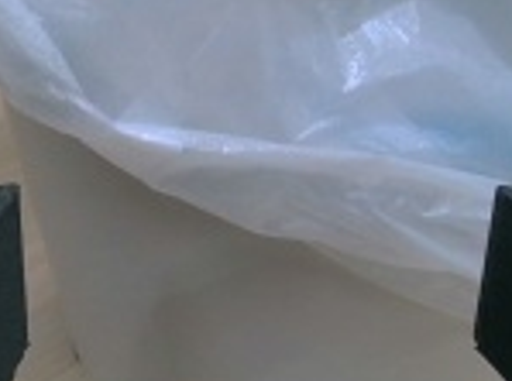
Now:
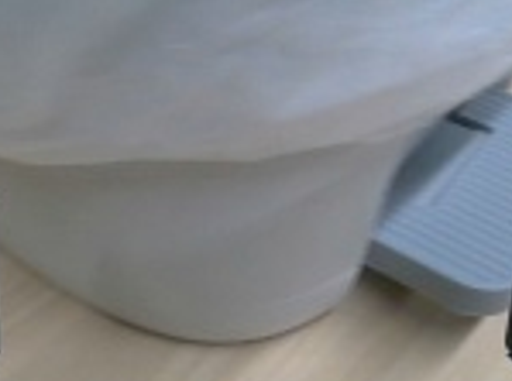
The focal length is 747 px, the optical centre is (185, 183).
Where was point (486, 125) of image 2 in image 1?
out of view
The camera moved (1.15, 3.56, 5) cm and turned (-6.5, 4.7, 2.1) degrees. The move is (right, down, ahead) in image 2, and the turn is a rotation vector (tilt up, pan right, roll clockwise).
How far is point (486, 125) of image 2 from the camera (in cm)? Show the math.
Match in image 1: out of view, so can't triangulate
Estimated depth ≈ 19.6 cm
